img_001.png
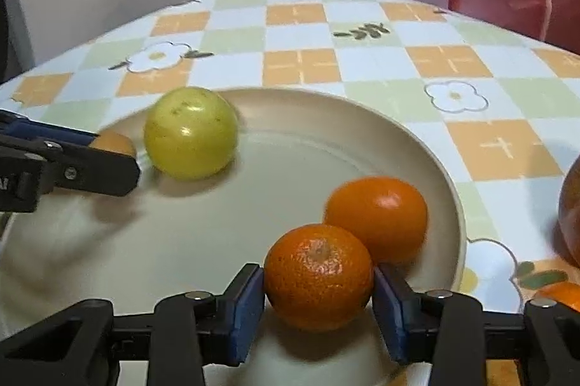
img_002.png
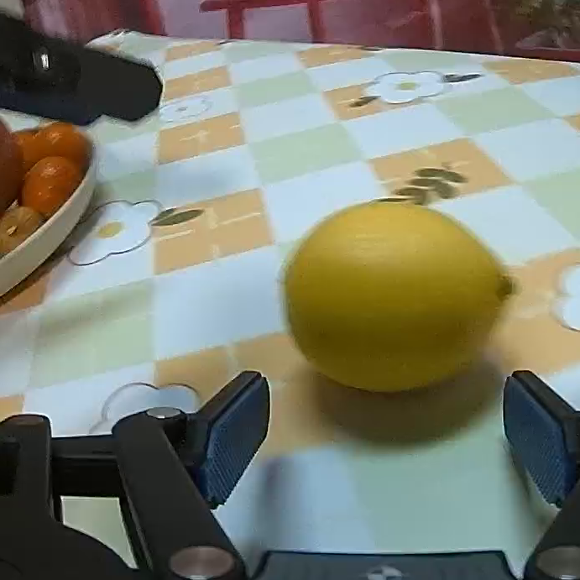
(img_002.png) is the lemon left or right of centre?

right

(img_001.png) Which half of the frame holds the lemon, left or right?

left

